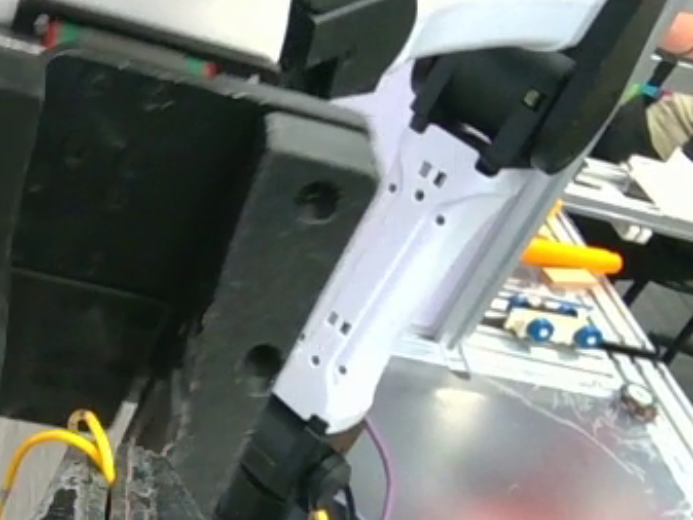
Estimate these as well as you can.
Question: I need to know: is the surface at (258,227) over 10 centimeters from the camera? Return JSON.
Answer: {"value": true}

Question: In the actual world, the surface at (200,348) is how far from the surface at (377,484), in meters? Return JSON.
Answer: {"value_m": 0.64}

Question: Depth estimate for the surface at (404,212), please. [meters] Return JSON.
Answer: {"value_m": 0.54}

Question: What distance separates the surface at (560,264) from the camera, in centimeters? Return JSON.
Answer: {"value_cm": 121}

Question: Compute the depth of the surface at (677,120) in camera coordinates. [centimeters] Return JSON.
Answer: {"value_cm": 160}

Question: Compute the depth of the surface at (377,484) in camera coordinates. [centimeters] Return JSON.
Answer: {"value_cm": 78}

